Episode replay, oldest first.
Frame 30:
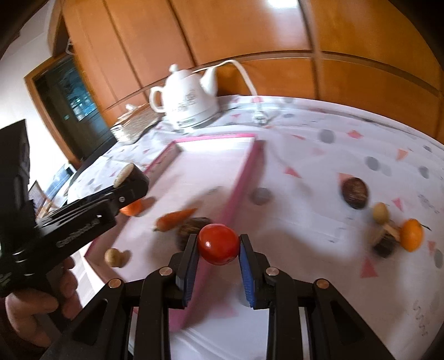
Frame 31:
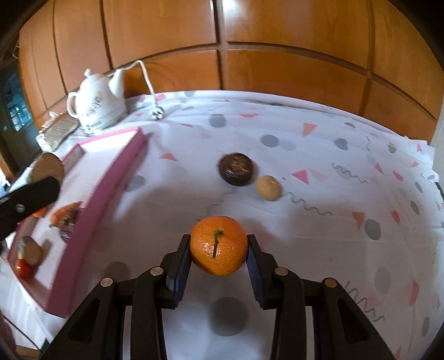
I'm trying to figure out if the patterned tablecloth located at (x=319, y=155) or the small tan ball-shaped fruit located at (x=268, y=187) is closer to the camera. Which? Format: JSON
{"answer": "small tan ball-shaped fruit"}

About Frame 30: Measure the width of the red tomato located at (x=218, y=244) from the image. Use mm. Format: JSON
{"answer_mm": 28}

